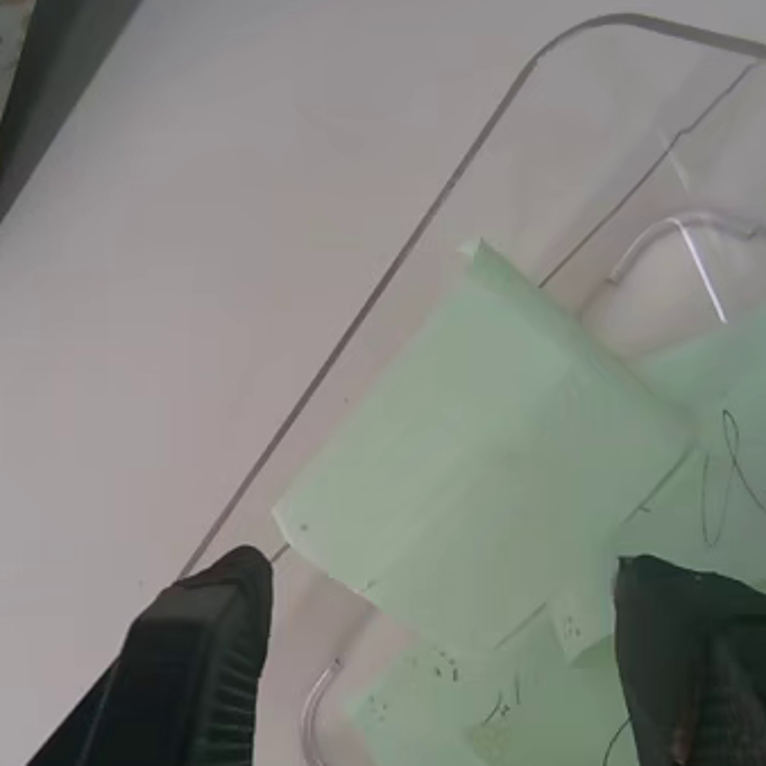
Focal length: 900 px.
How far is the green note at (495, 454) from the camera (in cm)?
16.0
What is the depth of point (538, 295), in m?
0.150
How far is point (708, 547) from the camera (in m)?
0.151
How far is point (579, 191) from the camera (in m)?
0.203
